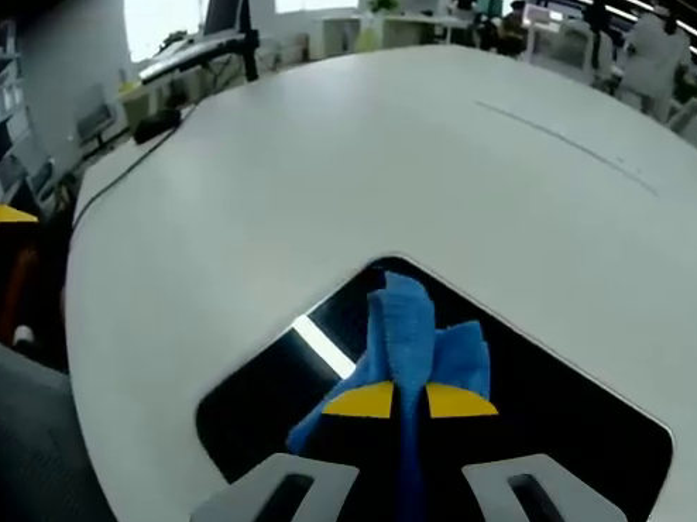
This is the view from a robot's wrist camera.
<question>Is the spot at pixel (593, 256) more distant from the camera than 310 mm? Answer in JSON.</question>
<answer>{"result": false}</answer>
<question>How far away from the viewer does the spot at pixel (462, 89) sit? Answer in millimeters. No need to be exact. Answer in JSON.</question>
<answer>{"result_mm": 423}</answer>
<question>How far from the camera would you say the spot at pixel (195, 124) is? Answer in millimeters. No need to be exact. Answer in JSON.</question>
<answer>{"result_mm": 407}</answer>
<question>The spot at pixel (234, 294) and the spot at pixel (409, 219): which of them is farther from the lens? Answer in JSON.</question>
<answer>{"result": "spot at pixel (409, 219)"}</answer>
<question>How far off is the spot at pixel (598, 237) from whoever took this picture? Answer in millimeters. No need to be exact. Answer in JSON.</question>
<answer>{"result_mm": 180}</answer>
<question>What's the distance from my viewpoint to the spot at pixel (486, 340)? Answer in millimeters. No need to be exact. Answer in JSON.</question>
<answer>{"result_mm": 135}</answer>
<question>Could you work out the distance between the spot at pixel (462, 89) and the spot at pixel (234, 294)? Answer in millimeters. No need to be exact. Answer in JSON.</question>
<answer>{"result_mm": 475}</answer>
